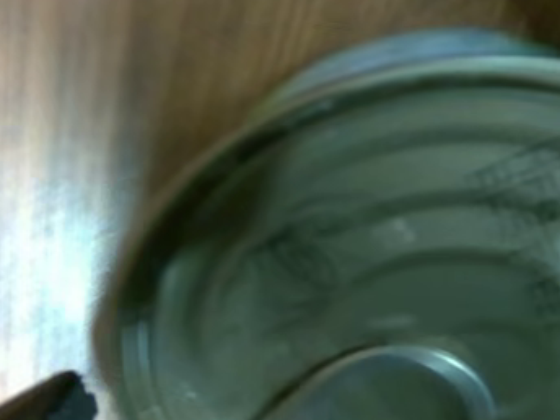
the round can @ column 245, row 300 from gripper fingertips ... 2.7 cm
